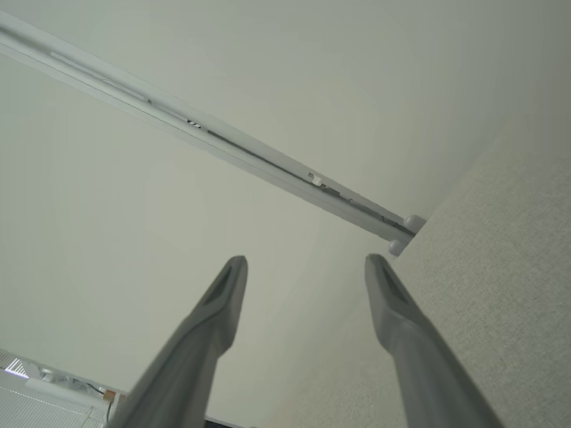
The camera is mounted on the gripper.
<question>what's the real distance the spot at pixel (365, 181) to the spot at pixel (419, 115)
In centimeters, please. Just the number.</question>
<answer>17.2</answer>
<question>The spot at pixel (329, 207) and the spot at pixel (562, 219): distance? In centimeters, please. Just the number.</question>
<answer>50.2</answer>
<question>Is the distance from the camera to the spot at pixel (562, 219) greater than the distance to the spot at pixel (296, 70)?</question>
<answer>No.</answer>
